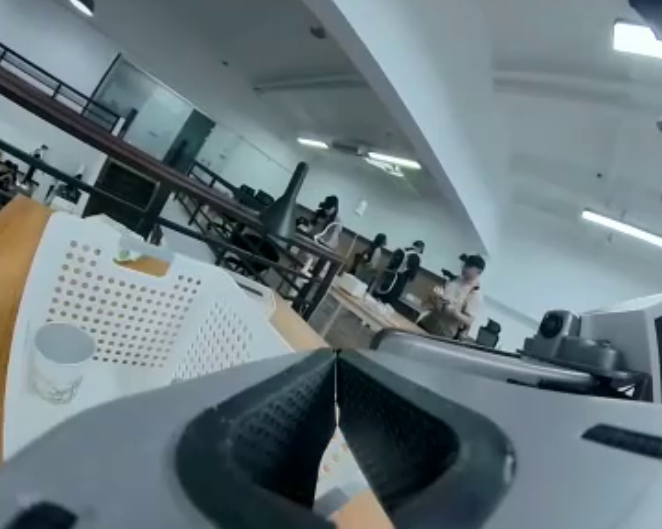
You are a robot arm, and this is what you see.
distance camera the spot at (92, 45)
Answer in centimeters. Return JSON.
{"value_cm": 363.3}
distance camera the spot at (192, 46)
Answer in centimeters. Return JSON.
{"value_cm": 445.9}
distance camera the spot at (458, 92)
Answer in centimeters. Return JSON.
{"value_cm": 206.6}
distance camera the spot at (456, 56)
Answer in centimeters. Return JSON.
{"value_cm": 182.8}
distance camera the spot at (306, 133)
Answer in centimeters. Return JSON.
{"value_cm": 611.9}
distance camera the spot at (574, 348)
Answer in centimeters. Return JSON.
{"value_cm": 13.1}
